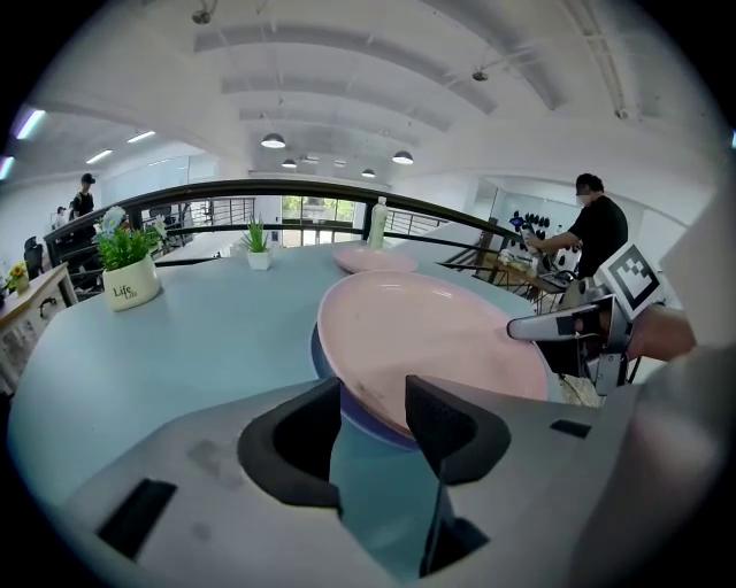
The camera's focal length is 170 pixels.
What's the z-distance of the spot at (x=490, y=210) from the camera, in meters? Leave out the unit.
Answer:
4.284
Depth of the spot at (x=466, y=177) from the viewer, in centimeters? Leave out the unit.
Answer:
351.0
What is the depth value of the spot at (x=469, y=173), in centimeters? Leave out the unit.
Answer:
334.8
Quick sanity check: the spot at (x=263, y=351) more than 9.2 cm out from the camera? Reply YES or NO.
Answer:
YES
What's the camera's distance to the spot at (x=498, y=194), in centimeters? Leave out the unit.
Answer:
397.4
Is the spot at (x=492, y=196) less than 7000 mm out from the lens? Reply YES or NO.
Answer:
YES
